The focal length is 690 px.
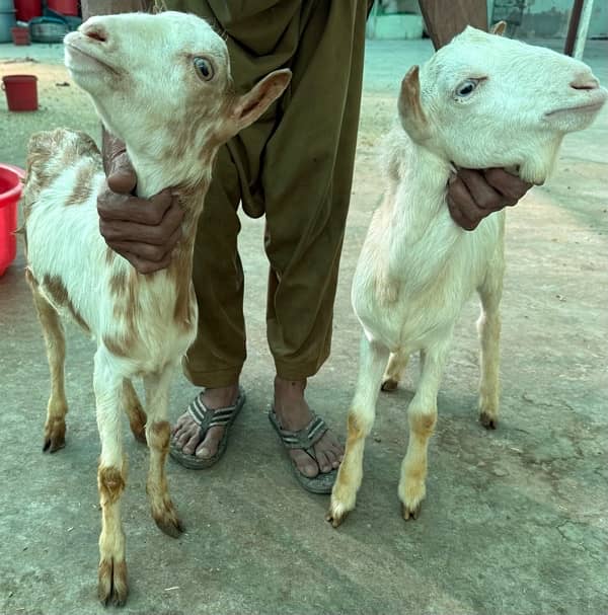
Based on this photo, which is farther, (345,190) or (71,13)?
(71,13)

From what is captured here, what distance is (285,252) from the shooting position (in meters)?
2.22

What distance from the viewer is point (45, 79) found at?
8477 millimetres

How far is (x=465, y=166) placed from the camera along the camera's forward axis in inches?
62.9

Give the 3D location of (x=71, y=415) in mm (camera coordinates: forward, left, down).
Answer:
(2443, 827, 386)

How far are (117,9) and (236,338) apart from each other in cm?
110

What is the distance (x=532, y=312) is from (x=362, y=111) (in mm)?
4294

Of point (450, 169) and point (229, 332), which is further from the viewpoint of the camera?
point (229, 332)

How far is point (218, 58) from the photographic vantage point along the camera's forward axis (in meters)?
1.42

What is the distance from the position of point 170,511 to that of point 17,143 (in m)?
4.42

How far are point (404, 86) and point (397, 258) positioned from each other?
1.51 ft

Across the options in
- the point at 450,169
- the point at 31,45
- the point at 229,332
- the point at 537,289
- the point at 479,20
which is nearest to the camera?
the point at 450,169

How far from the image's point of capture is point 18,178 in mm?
3377

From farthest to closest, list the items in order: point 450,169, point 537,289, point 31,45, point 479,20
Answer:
point 31,45 > point 537,289 > point 479,20 > point 450,169

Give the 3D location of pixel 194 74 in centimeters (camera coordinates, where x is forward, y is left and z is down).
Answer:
(137, 22, -47)

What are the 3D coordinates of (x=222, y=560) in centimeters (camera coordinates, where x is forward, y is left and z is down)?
(190, 23, 70)

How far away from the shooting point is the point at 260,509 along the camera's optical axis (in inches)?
82.1

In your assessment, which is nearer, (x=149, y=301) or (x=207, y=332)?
(x=149, y=301)

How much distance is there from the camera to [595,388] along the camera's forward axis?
2.75 m

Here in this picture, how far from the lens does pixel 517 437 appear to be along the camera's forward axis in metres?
2.48

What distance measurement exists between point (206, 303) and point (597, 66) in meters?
10.4

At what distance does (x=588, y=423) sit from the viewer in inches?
100

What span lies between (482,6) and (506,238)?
2387 mm
